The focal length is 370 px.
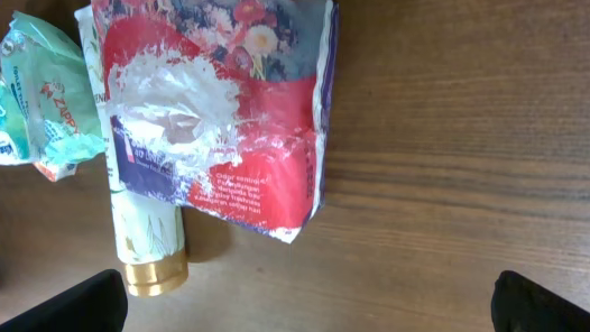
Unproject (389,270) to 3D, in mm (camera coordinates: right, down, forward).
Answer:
(59, 65, 224)

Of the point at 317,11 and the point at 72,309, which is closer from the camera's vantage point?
the point at 72,309

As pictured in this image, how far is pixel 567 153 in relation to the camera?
0.531ft

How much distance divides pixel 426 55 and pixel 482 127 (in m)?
0.045

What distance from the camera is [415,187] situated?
200 millimetres

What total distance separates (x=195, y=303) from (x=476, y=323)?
22.7 centimetres

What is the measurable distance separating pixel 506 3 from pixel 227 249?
9.39 inches

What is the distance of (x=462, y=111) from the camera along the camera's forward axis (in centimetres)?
17.7

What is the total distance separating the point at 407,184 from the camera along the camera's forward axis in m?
0.202

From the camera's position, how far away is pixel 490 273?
0.195 meters

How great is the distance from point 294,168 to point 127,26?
0.367 feet

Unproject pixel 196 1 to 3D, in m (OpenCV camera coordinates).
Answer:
(-0.045, -0.075, 0.165)

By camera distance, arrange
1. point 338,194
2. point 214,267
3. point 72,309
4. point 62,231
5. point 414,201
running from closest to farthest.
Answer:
point 72,309 → point 414,201 → point 338,194 → point 214,267 → point 62,231

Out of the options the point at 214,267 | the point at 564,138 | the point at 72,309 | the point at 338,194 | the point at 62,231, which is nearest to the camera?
the point at 72,309

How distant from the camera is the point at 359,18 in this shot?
0.613ft

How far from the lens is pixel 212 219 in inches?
11.14

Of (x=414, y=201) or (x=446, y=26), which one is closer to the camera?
(x=446, y=26)

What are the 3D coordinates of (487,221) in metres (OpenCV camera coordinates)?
(0.101, 0.029, 0.188)

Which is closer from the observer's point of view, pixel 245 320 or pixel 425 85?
pixel 425 85

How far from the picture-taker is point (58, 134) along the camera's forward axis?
0.902ft

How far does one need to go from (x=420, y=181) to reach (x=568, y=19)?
3.86 inches

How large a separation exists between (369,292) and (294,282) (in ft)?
0.183

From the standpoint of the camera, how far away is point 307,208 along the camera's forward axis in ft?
0.619
